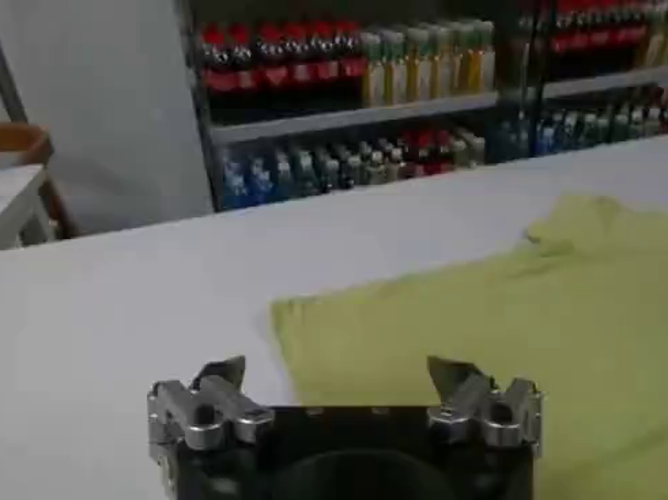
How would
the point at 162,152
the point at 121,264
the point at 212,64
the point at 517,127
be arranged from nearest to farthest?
the point at 121,264
the point at 212,64
the point at 517,127
the point at 162,152

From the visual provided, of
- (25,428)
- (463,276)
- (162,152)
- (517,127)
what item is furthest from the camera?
(162,152)

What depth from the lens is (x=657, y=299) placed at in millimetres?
384

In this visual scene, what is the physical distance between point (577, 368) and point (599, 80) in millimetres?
1499

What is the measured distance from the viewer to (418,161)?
4.771ft

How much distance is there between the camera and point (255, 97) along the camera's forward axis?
124.9 centimetres

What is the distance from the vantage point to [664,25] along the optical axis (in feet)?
5.02

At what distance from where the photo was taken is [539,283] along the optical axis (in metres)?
0.41

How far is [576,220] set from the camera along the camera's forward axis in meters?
0.51

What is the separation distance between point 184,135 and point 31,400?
1569 millimetres

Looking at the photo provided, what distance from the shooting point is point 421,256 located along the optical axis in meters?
0.47

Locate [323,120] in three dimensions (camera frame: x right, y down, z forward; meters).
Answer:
(-0.033, -0.369, 1.280)

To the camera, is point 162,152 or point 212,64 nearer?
point 212,64

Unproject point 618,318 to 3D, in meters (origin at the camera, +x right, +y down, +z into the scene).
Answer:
(0.226, 0.055, 0.366)

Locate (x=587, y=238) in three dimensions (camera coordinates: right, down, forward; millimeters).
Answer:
(263, -12, 479)

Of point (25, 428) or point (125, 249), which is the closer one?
point (25, 428)

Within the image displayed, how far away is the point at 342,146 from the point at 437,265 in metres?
1.11

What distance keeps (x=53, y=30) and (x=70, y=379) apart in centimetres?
160.7

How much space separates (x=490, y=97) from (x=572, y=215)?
1026 mm

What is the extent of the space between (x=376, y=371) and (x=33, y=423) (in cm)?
24.3

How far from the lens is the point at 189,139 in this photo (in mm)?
1748

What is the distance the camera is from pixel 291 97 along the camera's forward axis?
1.28 m

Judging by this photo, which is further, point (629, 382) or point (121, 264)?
point (121, 264)
